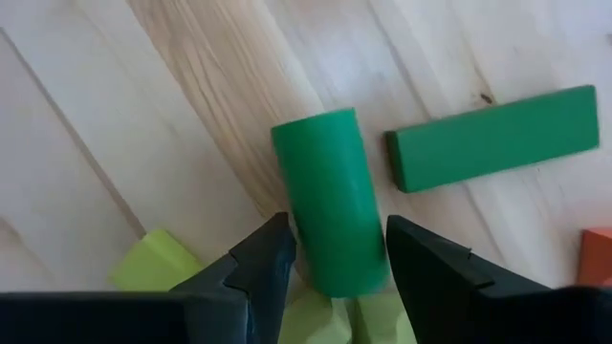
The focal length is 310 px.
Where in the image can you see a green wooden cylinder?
(330, 195)

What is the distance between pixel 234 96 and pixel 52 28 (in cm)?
7.1

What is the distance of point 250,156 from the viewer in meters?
0.122

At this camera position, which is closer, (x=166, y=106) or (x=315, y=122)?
(x=315, y=122)

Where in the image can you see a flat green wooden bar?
[492, 136]

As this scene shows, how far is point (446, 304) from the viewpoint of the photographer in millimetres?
67

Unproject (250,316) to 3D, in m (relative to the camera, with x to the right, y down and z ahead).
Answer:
(-0.013, 0.029, 0.062)

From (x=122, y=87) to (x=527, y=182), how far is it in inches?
6.53

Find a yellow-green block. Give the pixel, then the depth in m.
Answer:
(154, 263), 0.113 m

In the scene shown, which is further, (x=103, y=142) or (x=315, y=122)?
(x=103, y=142)

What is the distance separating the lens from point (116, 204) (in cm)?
12.3

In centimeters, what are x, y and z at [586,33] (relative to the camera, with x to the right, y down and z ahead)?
(10.6, -5.4, 11.9)

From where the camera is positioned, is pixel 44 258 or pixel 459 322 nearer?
pixel 459 322

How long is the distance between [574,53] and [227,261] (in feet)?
0.484

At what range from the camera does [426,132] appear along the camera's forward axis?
109mm

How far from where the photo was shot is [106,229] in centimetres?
12.5

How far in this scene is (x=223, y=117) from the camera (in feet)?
0.392

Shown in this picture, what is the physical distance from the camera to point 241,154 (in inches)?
4.80

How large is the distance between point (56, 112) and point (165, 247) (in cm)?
6.7

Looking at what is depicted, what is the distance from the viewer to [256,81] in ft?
0.387
